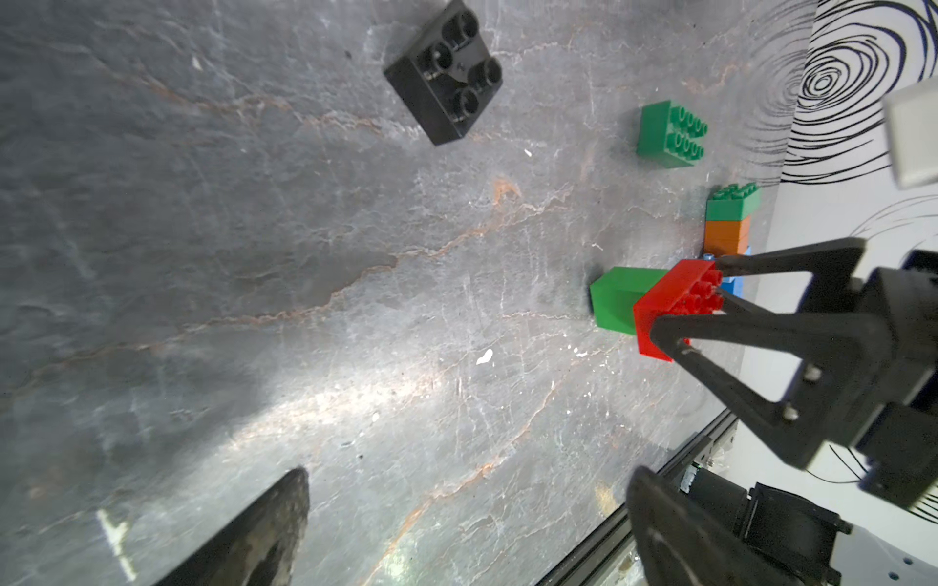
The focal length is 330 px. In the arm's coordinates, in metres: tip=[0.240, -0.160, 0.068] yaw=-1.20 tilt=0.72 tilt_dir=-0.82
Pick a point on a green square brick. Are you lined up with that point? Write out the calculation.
Green square brick: pixel (734, 202)
Where the gripper would land, going straight down: (375, 396)
Error right in the picture ≈ 0.375 m
Error up in the picture ≈ 0.084 m
Picture right, in the arm's axes = (cos(yaw), sin(yaw)) = (cos(-1.20), sin(-1.20)) = (0.362, -0.932)
Picture up, in the arm's axes = (-sin(yaw), cos(yaw)) = (0.932, 0.362)
Move = error right × picture right + error up × picture up = 0.375 × (0.362, -0.932) + 0.084 × (0.932, 0.362) = (0.214, -0.319) m
Goal = tip + move = (0.240, -0.160) + (0.214, -0.319) = (0.454, -0.479) m
Distance to move = √(0.214² + (-0.319)²) = 0.384 m
Lined up (within 0.02 m)? 0.384 ≥ 0.02, so no
